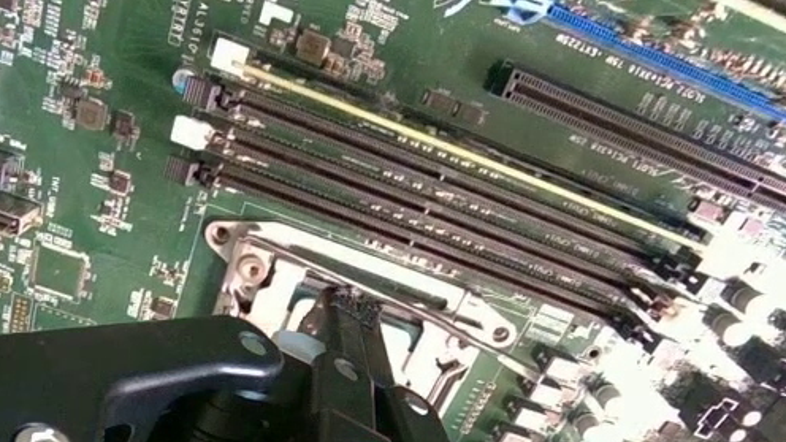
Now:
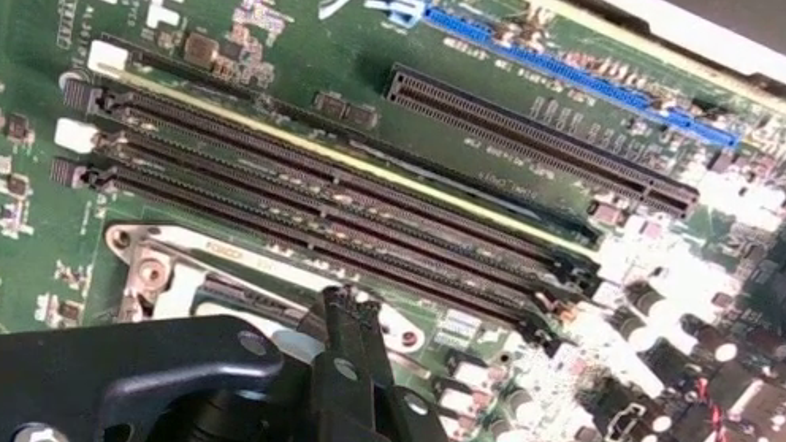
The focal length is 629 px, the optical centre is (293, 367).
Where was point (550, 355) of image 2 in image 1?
[649, 351]
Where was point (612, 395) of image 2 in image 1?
[699, 389]
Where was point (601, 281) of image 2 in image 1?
[704, 277]
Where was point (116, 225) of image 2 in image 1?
[215, 222]
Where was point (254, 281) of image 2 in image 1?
[352, 277]
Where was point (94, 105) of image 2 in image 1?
[213, 102]
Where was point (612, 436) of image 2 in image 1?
[701, 430]
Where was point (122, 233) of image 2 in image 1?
[221, 229]
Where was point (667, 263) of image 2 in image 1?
[765, 259]
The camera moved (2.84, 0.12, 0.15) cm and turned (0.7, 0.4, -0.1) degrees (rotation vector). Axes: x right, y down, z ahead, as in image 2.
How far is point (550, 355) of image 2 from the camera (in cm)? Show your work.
Same point in image 1: (649, 351)
Lens distortion: small
With the camera's turn undone = (649, 351) rotated by (-0.7, -0.4, 0.1) degrees = (643, 359)
Shift in x = 643 − 550 = 93 px
Pixels from centre = 643 − 293 = 350 px
Depth = (focal length × move right − pixels from centre × move ahead) ÷ shift = (629 × 2.84 − 350 × 0.15) ÷ 93 = (1786.36 − 52.5) ÷ 93 = 1733.86 ÷ 93 = 18.6 cm
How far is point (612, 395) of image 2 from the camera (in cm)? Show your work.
Same point in image 1: (699, 389)
Lens distortion: small
With the camera's turn undone = (699, 389) rotated by (-0.7, -0.4, 0.1) degrees = (693, 397)
Shift in x = 693 − 612 = 81 px
Pixels from centre = 693 − 293 = 400 px
Depth = (focal length × move right − pixels from centre × move ahead) ÷ shift = (629 × 2.84 − 400 × 0.15) ÷ 81 = (1786.36 − 60) ÷ 81 = 1726.36 ÷ 81 = 21.3 cm
